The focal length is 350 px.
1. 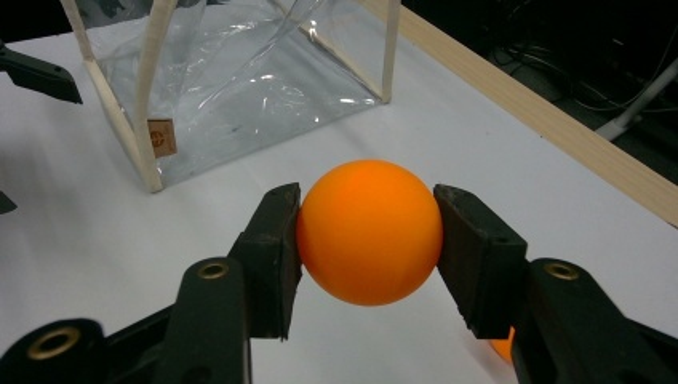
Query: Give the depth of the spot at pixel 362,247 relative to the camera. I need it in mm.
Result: The depth is 77 mm.
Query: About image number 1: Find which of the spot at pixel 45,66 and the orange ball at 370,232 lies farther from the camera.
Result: Looks like the spot at pixel 45,66.
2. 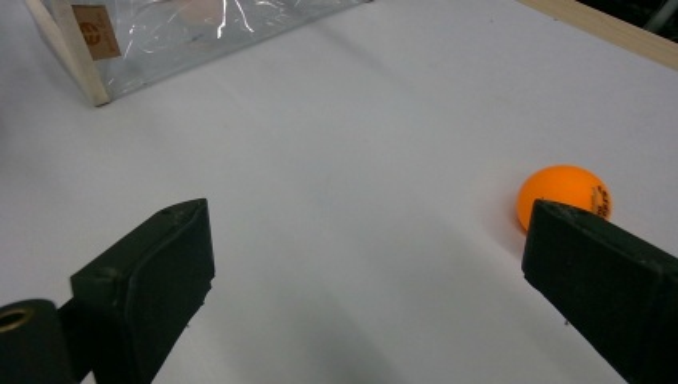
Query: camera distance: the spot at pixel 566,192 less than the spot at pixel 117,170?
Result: Yes.
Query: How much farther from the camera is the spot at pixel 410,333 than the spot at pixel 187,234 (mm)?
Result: by 80 mm
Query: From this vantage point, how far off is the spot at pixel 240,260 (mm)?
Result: It's 172 mm away.
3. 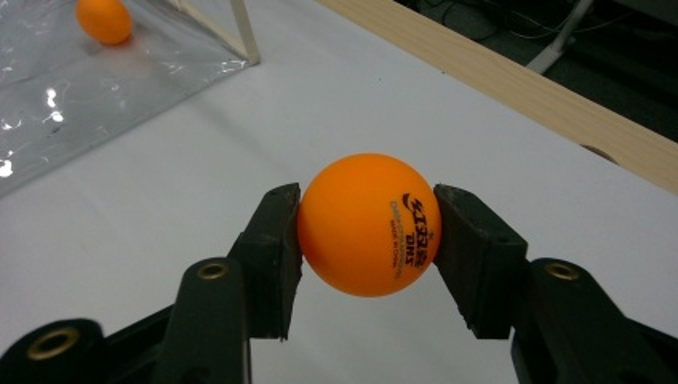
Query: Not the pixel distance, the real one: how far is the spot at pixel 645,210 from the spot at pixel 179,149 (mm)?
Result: Somewhere around 331 mm.
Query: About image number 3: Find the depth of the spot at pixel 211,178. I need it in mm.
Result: 238 mm.
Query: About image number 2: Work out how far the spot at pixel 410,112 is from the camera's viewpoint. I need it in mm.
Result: Somewhere near 236 mm.
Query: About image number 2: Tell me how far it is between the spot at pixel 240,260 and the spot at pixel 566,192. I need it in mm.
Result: Somewhere around 156 mm.
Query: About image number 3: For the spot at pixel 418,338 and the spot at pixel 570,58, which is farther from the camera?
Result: I'd go with the spot at pixel 570,58.
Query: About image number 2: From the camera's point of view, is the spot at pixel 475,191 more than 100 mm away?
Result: Yes.
